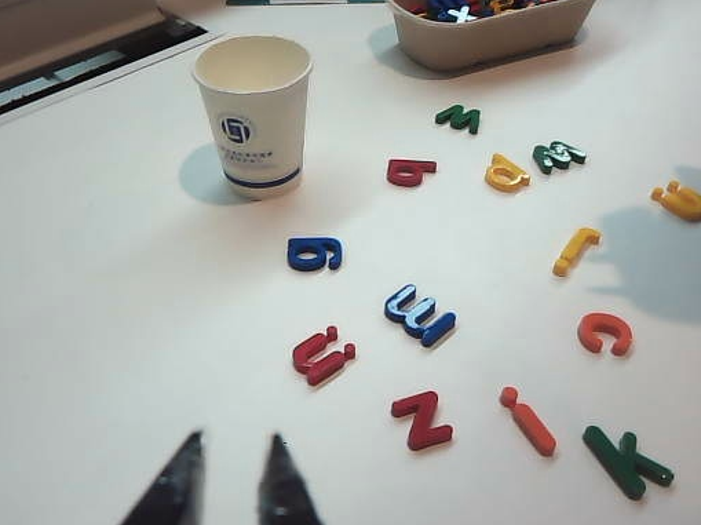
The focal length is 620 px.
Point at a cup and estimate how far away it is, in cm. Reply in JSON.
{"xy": [251, 79], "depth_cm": 41.1}
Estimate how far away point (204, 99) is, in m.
0.37
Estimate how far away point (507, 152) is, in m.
0.43
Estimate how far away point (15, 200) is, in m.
0.42
